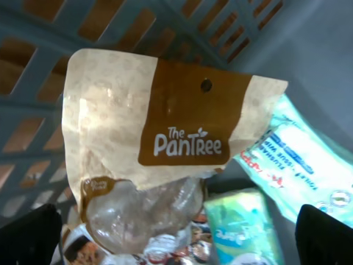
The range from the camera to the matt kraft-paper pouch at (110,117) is thirteen centimetres.
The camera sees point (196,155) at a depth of sixteen centimetres.
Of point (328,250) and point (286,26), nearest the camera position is point (328,250).
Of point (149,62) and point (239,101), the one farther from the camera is point (239,101).
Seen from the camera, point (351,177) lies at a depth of nineteen centimetres.
